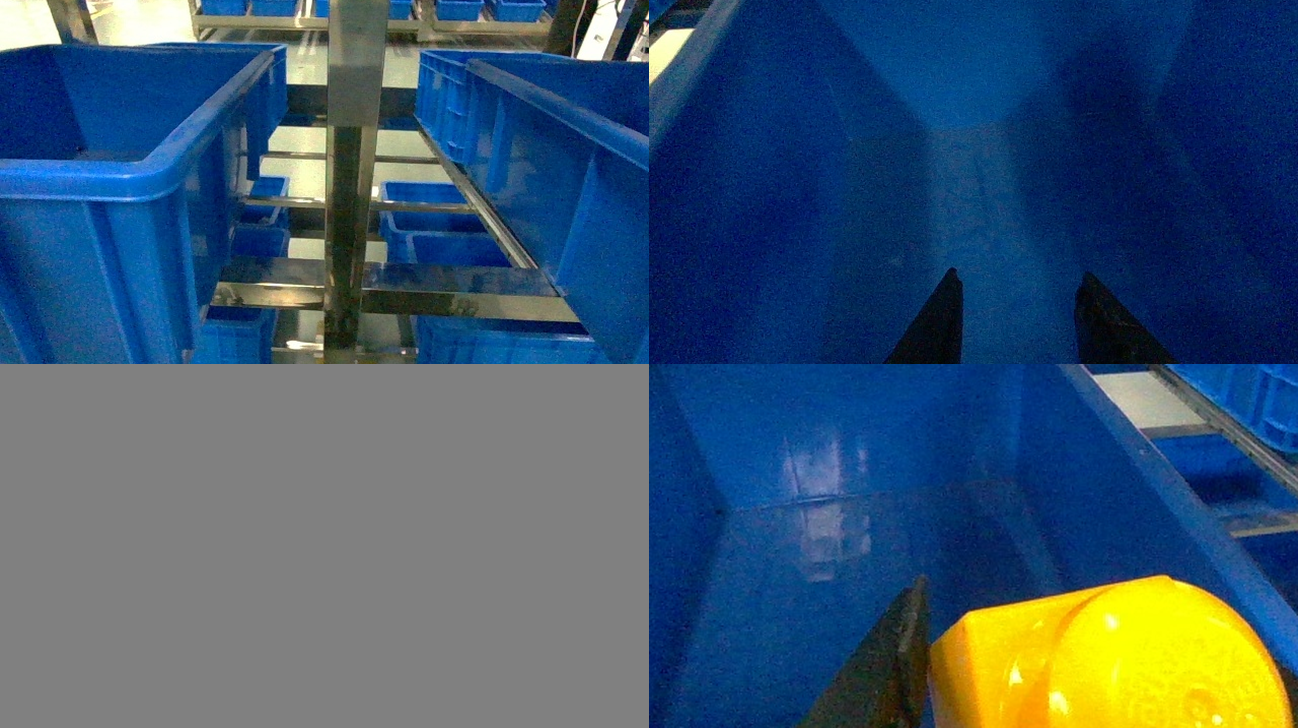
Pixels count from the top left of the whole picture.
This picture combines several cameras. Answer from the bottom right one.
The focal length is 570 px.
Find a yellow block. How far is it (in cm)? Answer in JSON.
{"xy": [1117, 699], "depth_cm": 6.1}
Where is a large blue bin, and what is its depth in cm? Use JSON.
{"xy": [810, 558], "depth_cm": 51.5}
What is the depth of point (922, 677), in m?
0.084
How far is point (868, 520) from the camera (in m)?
0.556
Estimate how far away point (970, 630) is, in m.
0.082
